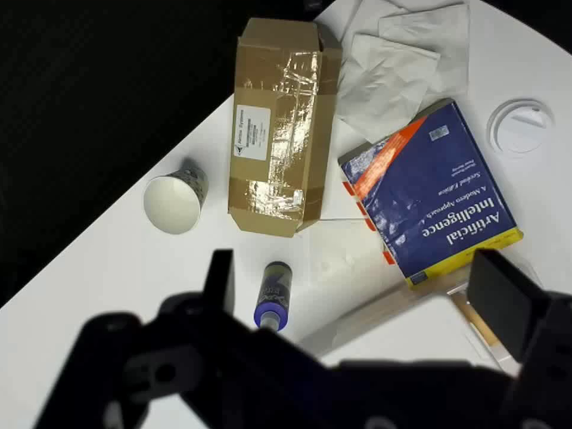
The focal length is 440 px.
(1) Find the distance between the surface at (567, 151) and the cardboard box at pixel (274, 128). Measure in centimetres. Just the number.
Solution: 44.0
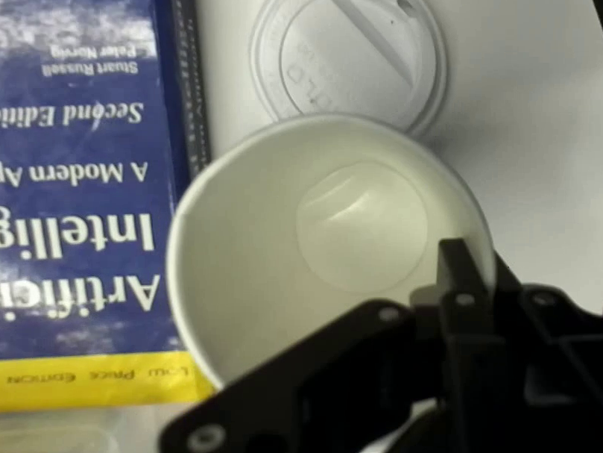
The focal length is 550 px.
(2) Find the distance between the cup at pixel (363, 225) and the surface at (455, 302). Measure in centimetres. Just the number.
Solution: 9.5
